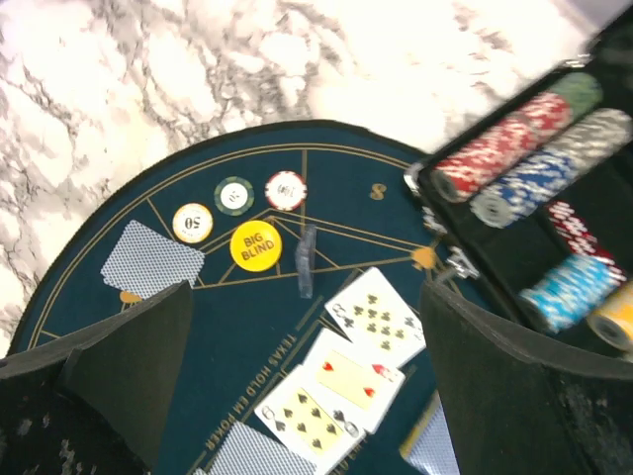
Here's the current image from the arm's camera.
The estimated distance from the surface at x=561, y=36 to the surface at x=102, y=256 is 0.533 m.
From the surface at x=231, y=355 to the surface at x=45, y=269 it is 0.214 m.
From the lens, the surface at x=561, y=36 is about 0.410 m away.
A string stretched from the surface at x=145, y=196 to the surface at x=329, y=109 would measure 0.210 m.
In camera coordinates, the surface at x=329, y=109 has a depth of 0.405 m.
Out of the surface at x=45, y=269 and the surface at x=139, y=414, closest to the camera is the surface at x=139, y=414.
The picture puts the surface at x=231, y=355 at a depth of 0.374 m.
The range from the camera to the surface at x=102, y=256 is 0.389 m.
